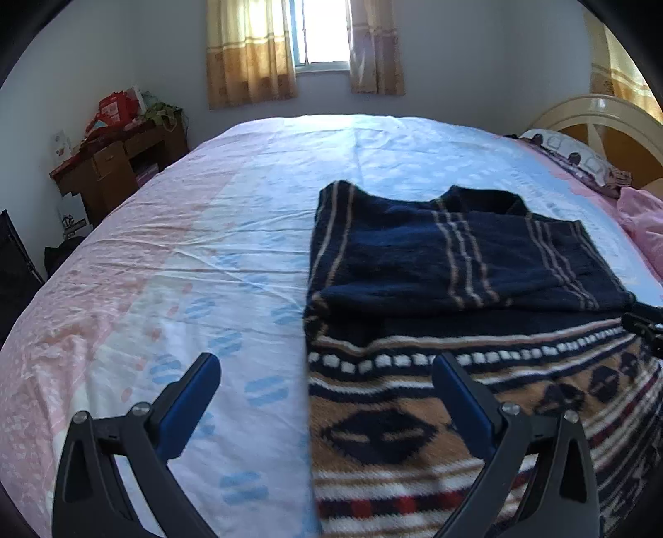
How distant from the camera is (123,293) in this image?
22.8 centimetres

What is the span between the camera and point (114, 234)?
1.068 ft

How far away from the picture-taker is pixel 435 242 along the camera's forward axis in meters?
0.22

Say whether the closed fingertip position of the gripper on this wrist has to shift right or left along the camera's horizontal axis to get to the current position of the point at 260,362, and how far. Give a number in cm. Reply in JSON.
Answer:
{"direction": "left", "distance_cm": 4.7}

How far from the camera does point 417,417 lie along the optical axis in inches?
4.87

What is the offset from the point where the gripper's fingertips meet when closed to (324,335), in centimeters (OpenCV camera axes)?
(0.1, 0.2, 4.2)

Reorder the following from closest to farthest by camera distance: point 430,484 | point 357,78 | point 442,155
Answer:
point 430,484 < point 442,155 < point 357,78

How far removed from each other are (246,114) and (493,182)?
78.29 inches

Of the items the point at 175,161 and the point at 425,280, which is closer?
the point at 425,280

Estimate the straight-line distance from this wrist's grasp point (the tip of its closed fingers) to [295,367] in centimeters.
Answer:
5.3

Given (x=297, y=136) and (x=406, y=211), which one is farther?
(x=297, y=136)

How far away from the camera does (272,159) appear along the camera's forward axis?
0.51 m

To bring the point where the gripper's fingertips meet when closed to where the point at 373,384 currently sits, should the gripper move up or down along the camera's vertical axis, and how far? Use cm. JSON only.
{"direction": "down", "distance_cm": 3.0}

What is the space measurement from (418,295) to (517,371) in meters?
0.10

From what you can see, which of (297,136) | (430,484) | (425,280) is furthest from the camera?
(297,136)

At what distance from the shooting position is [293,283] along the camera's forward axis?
236 millimetres

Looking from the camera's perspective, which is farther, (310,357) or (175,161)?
(175,161)

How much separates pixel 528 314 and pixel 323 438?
203 millimetres

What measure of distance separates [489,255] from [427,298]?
110 millimetres

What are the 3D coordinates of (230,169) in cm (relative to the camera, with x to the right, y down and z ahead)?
(-20.3, -24.4, 48.4)

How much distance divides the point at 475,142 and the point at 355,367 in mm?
912

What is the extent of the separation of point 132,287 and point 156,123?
1.95 metres

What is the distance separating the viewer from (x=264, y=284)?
236 millimetres

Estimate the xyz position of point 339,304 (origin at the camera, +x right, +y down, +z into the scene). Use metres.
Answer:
(0.011, 0.016, 0.177)

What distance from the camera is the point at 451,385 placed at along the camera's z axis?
0.09 meters

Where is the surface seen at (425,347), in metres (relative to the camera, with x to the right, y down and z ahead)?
(0.071, 0.046, 0.162)

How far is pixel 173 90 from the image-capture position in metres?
1.45
